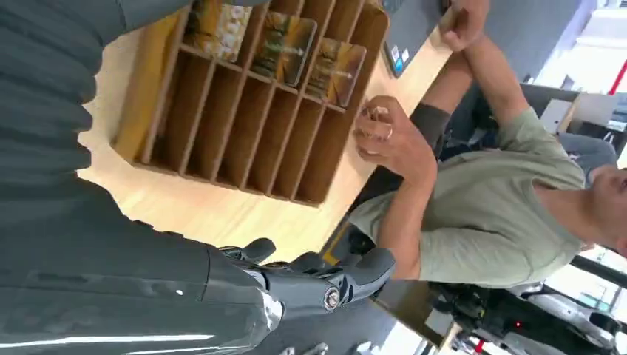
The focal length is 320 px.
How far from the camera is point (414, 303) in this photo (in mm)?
2408

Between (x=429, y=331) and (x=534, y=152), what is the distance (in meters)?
1.799

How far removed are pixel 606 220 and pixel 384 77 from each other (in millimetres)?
569

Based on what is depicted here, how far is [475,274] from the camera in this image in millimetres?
716

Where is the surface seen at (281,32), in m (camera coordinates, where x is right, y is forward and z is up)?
(-0.027, 0.262, 0.121)

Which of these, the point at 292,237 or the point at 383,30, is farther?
the point at 292,237

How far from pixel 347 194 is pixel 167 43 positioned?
43.0 centimetres

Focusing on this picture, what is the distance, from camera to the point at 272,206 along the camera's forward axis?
0.475 metres

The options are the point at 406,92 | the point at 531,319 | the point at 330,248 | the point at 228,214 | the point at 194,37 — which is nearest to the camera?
the point at 194,37

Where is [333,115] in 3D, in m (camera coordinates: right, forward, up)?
(0.019, 0.312, 0.062)

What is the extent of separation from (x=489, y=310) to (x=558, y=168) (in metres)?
1.084

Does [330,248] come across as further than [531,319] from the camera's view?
Yes

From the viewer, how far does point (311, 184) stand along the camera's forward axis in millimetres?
322

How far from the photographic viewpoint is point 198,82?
0.828 ft

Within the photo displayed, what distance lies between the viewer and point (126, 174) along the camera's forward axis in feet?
1.018

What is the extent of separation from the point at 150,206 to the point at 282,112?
0.177m

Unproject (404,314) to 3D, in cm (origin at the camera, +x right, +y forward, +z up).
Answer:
(68.5, 240.4, -101.9)

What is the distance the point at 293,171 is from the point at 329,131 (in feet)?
0.178

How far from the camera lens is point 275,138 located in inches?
11.37

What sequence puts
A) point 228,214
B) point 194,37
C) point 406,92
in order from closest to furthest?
1. point 194,37
2. point 228,214
3. point 406,92

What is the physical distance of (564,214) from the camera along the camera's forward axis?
2.413ft

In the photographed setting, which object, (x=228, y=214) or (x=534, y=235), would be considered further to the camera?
(x=534, y=235)

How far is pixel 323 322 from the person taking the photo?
8.321ft
